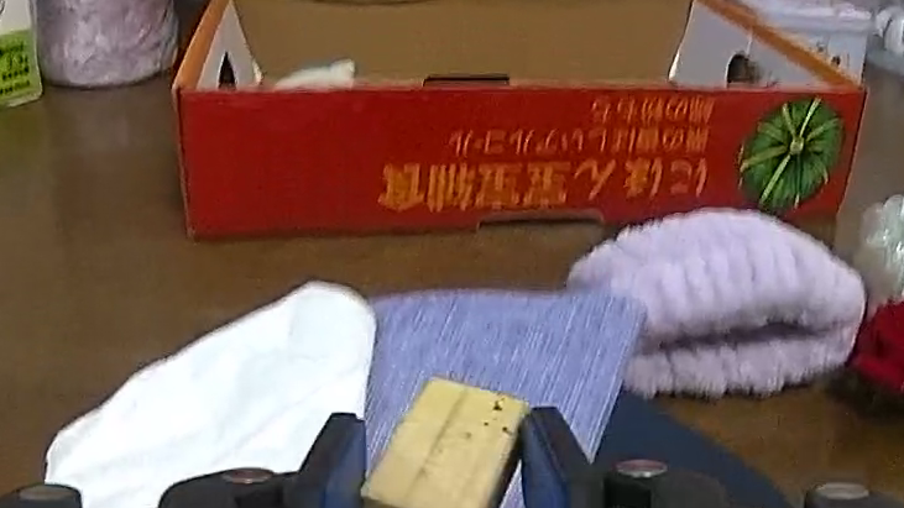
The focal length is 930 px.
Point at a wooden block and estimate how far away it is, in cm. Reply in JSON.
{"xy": [439, 477], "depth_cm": 14.2}
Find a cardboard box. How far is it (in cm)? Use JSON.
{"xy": [618, 104], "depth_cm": 40.5}
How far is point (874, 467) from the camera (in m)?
0.276
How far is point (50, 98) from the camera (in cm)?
59.2
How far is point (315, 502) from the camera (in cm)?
10.7
